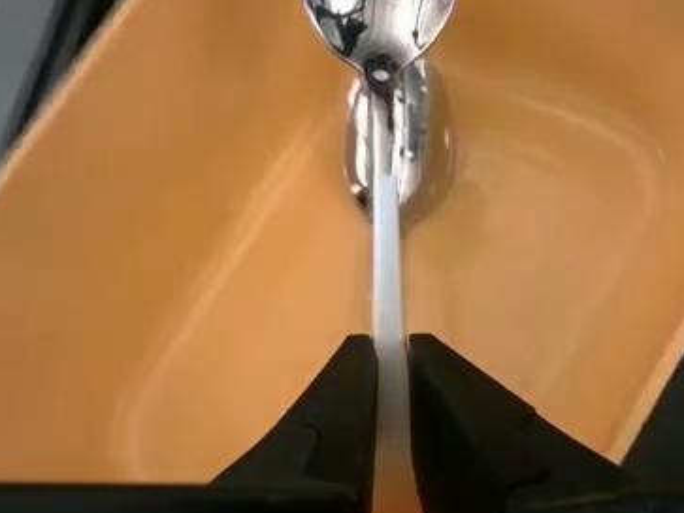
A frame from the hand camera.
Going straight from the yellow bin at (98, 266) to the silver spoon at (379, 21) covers 0.10 m.
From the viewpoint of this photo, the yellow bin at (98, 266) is 0.17 m away.
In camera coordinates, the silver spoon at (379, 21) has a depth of 0.11 m.
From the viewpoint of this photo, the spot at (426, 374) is 0.09 m away.
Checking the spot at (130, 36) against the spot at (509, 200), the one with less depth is the spot at (130, 36).
